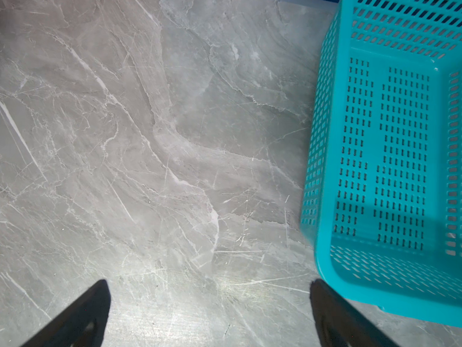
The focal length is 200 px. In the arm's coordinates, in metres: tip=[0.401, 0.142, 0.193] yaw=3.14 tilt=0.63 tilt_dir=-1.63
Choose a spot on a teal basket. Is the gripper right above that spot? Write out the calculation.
Teal basket: pixel (403, 218)
Going straight down, the gripper lands at: (205, 239)
Gap right in the picture ≈ 0.286 m
Gap up in the picture ≈ 0.028 m
Picture right, in the arm's axes = (cos(yaw), sin(yaw)) = (cos(3.14), sin(3.14)) = (-1.000, 0.002)
Picture up, in the arm's axes = (-sin(yaw), cos(yaw)) = (-0.002, -1.000)
Move = gap right · picture right + gap up · picture up = 0.286 · (-1.000, 0.002) + 0.028 · (-0.002, -1.000) = (-0.286, -0.027) m
New position = tip + move = (0.401, 0.142) + (-0.286, -0.027) = (0.115, 0.115) m
Length of the move = √((-0.286)² + (-0.027)²) = 0.287 m
Lined up (within 0.02 m)? 0.287 ≥ 0.02, so no
